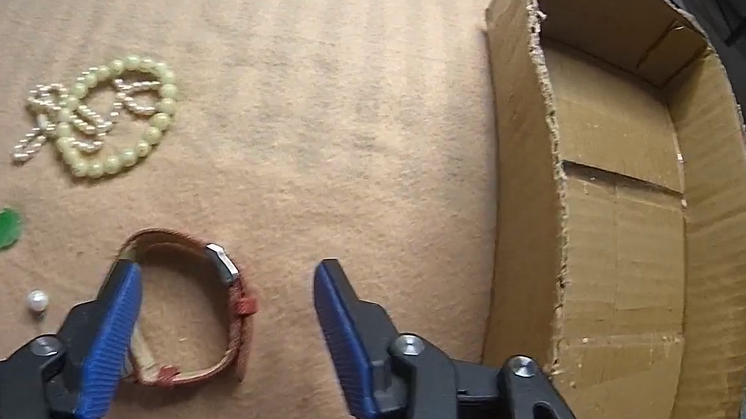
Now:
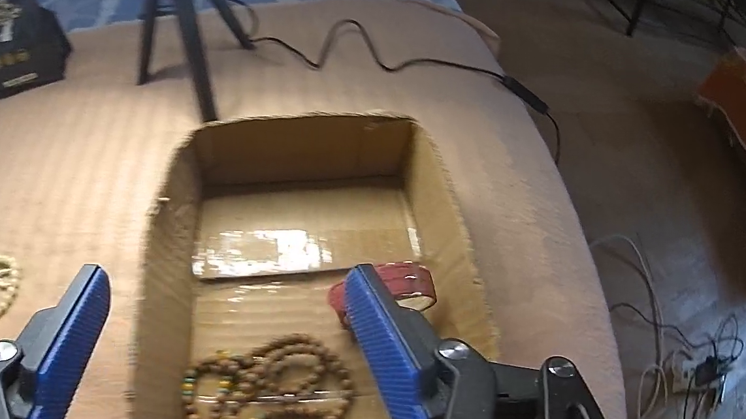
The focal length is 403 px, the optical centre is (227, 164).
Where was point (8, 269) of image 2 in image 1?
[152, 83]
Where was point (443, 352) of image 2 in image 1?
on the gripper
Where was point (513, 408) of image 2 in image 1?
on the gripper
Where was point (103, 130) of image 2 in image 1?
out of view
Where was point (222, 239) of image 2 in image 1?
hidden
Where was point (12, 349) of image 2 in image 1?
on the gripper
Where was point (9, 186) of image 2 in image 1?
out of view
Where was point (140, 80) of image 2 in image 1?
out of view
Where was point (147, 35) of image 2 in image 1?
out of view
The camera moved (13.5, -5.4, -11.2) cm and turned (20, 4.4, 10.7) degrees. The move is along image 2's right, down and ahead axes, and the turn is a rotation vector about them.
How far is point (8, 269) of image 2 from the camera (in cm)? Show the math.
In image 1: (152, 83)
Lens distortion: too large to triangulate
Depth by eye ≈ 29.7 cm
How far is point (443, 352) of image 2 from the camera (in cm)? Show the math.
In image 1: it moves with the camera, so can't triangulate
Depth by eye ≈ 7.3 cm
